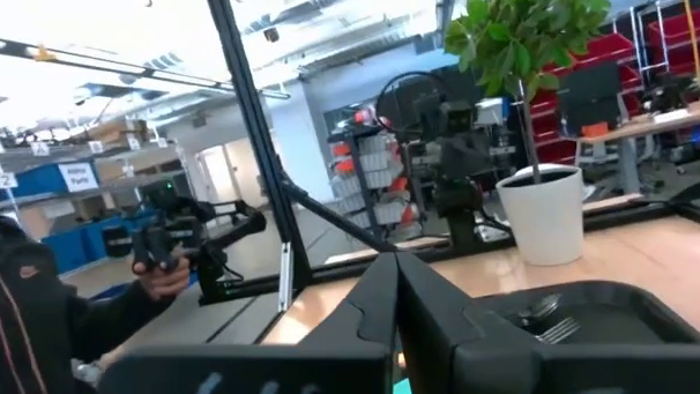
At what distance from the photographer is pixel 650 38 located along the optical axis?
3.38m

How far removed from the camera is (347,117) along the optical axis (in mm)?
5092

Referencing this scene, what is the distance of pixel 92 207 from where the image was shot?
3.28m

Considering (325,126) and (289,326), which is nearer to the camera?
(289,326)

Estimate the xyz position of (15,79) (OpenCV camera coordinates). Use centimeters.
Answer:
(-316.9, -111.6, 357.0)

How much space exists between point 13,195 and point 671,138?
5.58m

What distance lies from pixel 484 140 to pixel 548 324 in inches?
11.14

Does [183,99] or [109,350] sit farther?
[183,99]

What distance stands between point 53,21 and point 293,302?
407.4 cm

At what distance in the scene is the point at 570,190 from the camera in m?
0.54

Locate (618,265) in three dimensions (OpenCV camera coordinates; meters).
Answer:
(0.381, 0.097, 0.515)

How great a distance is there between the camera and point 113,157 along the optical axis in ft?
12.30

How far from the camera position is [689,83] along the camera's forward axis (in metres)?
2.19

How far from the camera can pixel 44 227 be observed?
2.94 m

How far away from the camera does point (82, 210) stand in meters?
3.21

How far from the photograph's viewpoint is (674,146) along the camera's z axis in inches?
132.82

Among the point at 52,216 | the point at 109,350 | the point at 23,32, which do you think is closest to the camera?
the point at 109,350

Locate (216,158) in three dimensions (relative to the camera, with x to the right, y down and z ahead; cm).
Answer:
(-171.5, -49.0, 482.6)

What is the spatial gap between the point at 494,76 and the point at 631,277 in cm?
32.9

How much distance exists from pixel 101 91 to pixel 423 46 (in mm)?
3845

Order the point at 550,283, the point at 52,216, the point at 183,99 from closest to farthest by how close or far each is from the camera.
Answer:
the point at 550,283, the point at 52,216, the point at 183,99

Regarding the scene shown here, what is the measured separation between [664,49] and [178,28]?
4.73 meters

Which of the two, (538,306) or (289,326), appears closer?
(538,306)
